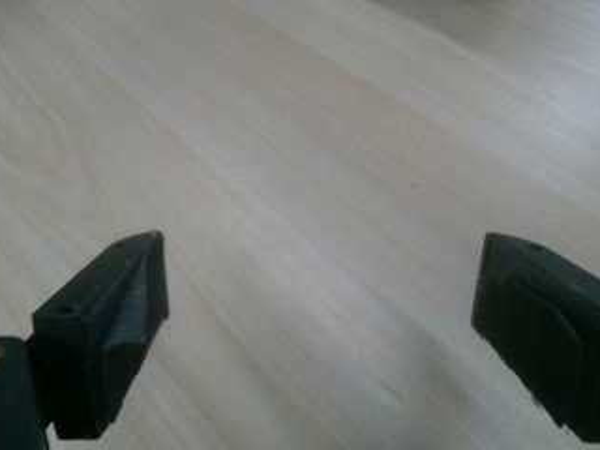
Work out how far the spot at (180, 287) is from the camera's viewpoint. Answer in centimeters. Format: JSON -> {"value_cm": 13.9}
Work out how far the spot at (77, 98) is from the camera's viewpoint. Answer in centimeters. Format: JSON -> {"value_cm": 18.9}
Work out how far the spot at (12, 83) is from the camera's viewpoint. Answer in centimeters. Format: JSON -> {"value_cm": 19.7}
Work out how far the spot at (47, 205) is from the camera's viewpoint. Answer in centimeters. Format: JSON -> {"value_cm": 15.8}
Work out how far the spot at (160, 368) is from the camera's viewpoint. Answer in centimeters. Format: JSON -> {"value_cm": 12.6}
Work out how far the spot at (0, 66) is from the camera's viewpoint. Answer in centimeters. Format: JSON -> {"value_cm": 20.4}
